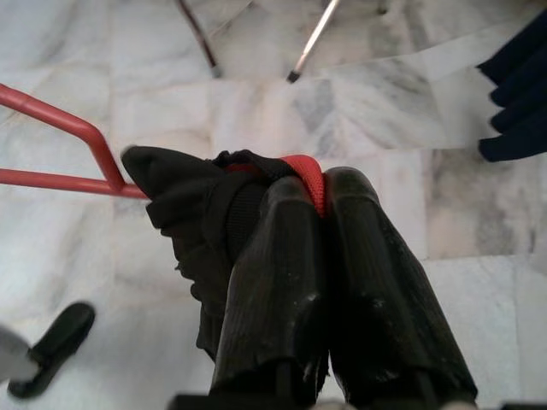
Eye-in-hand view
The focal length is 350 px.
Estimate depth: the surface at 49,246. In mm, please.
Somewhere near 769 millimeters.
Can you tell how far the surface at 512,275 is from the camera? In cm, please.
It's 87.0 centimeters away.
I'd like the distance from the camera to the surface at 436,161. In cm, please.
The camera is 95.2 centimeters from the surface at 436,161.
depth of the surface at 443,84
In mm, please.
It's about 1051 millimeters away.
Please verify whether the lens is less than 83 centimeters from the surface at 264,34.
no
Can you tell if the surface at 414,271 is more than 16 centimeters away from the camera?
no
